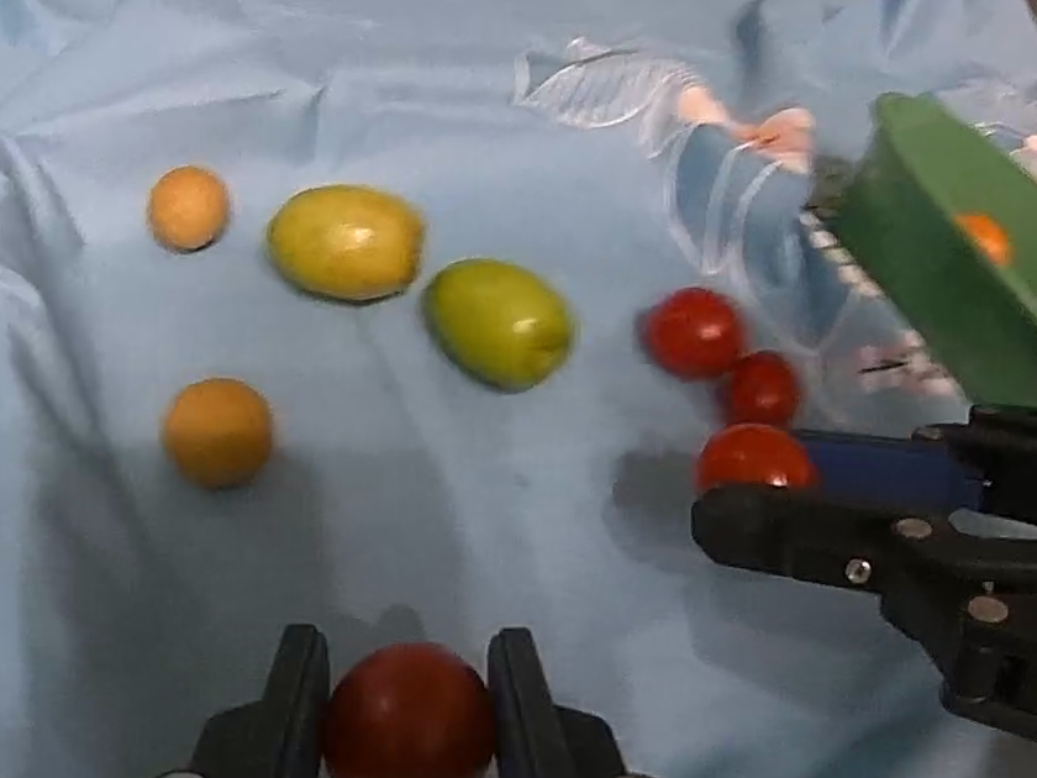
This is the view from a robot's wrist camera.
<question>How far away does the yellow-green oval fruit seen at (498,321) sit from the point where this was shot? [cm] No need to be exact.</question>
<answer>20</answer>
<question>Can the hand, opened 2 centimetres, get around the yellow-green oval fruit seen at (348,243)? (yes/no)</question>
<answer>no</answer>
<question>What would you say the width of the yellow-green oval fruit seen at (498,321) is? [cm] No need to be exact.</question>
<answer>4</answer>
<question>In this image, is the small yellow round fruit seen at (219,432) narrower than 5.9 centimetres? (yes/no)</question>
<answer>yes</answer>
